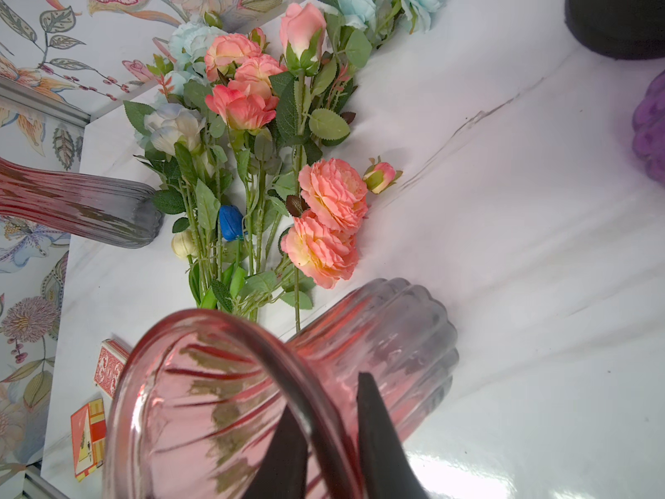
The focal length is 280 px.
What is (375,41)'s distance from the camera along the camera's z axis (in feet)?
0.942

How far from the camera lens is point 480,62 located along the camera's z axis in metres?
0.257

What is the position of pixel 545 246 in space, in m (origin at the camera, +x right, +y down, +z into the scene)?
(0.169, -0.002, 0.223)

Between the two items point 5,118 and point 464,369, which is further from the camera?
point 5,118

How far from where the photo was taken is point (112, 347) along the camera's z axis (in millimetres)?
466

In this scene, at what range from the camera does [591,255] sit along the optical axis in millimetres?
210

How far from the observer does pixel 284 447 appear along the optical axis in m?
0.067

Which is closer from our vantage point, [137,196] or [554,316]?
[554,316]

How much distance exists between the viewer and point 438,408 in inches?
9.69

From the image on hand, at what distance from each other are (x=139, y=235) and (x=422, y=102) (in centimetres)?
45.5

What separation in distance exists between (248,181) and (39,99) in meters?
0.672

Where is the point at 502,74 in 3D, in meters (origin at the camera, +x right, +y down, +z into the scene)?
(0.153, -0.147, 0.248)

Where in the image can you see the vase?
(393, 337)

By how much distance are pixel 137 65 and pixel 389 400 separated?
2.275ft

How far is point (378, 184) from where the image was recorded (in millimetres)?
267

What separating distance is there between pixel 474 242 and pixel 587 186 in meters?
0.087

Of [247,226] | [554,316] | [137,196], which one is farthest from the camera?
[137,196]

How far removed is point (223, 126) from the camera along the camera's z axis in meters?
0.348
